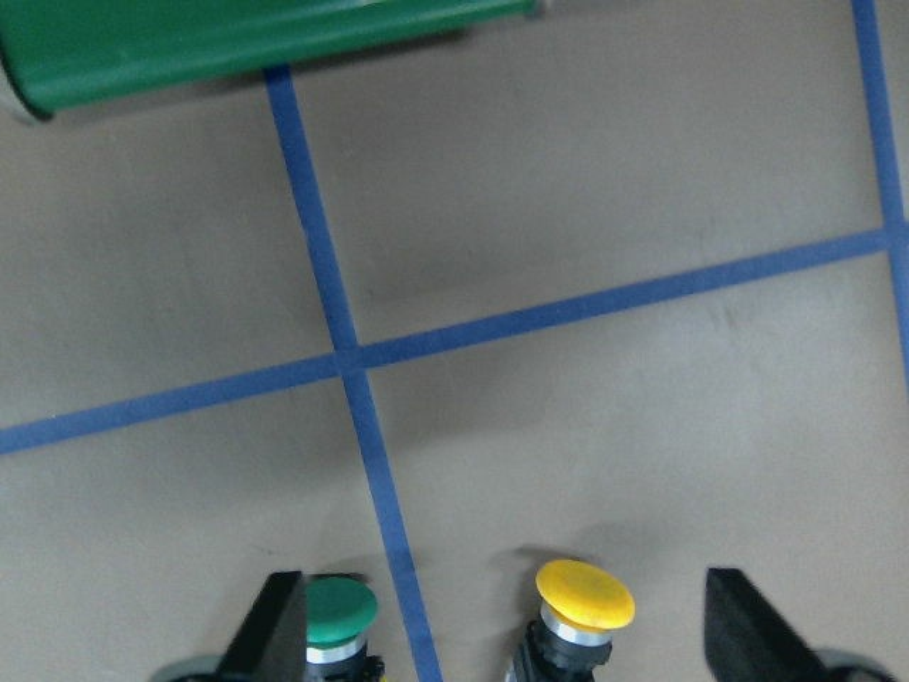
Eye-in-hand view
<question>To have a horizontal scan of the image reach the green button at (343, 607) only after the yellow button at (583, 593), should it begin at the right or left edge?
[A] left [B] right</question>
<answer>B</answer>
<question>If the yellow button at (583, 593) were pushed sideways until it fit snugly against the green button at (343, 607), which way would it travel in the photo, left or right?
[A] right [B] left</question>
<answer>B</answer>
